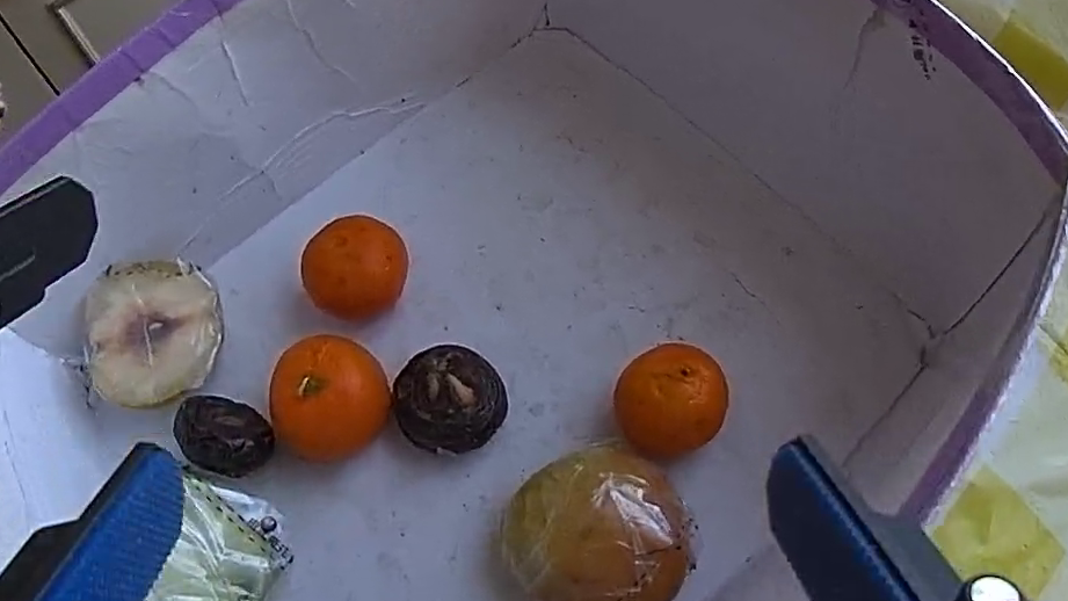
### To pass between the larger orange-brown fruit at 328,395 and the orange fruit at 669,395 without going around either, which side of the orange fruit at 669,395 should the fingers skim past, right or left?
Left.

### A point further along the ray from the orange fruit at 669,395 past the larger orange-brown fruit at 328,395 lies on which side of the larger orange-brown fruit at 328,395, right or left?
Left.

